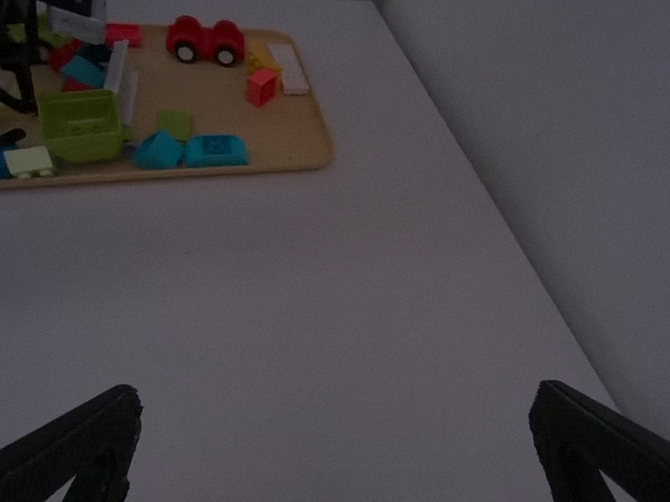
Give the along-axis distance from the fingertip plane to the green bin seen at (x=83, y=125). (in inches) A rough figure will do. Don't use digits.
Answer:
fourteen inches
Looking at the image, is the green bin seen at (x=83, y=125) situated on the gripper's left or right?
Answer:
left
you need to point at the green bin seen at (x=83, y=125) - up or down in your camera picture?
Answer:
up
